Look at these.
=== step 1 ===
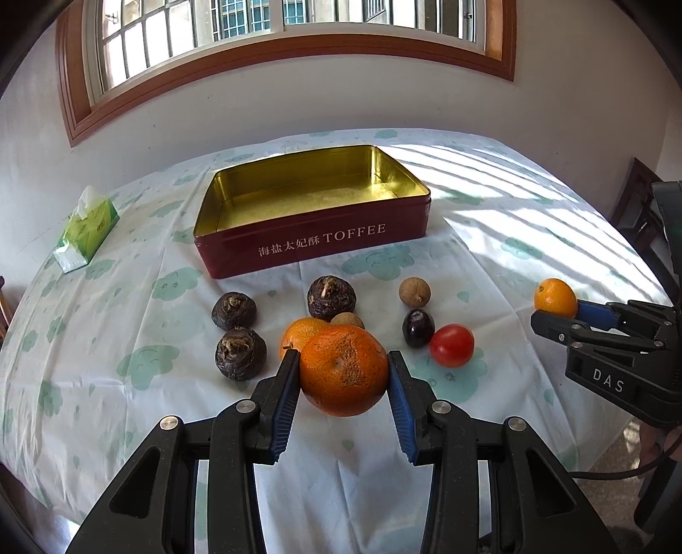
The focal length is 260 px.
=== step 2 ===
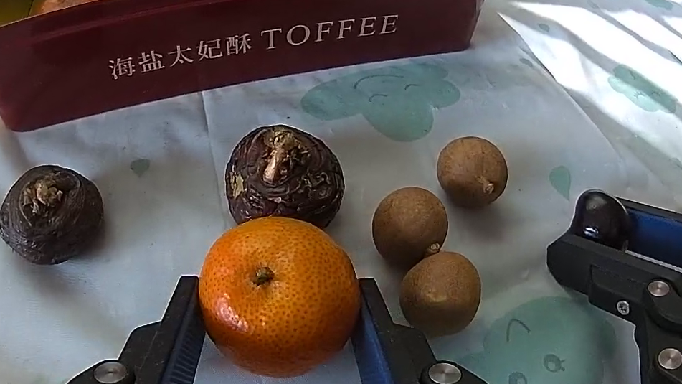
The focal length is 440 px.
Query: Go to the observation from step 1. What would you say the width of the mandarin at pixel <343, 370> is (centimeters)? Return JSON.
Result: {"answer_cm": 3.7}
